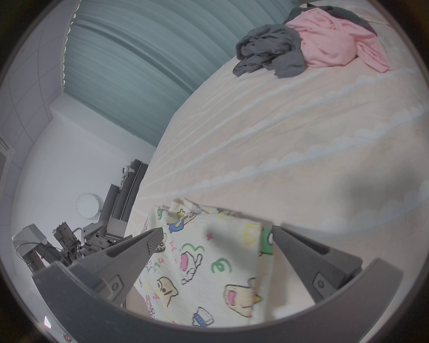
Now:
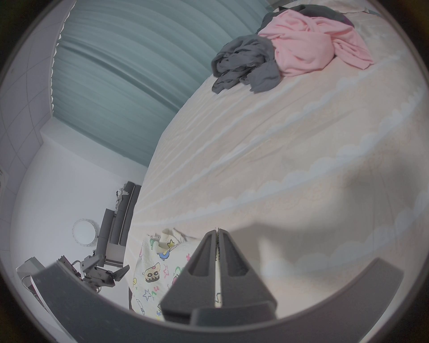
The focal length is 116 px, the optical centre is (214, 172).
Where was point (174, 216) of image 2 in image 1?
[186, 187]
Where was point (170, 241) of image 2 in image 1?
[180, 210]
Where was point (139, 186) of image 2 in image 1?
[145, 165]
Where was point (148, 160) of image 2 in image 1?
[157, 139]
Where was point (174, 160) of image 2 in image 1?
[188, 136]
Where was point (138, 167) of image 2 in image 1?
[147, 146]
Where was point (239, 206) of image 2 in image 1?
[261, 173]
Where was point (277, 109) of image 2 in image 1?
[301, 92]
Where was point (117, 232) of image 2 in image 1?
[120, 207]
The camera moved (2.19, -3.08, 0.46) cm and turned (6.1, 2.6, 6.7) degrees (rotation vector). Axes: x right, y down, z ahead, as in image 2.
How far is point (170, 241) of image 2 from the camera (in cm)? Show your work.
Match in image 1: (180, 210)
Lens distortion: too large to triangulate
Depth by eye ≈ 19.6 cm
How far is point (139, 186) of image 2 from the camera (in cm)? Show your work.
Match in image 1: (145, 165)
Lens distortion: too large to triangulate
Depth by eye ≈ 207.0 cm
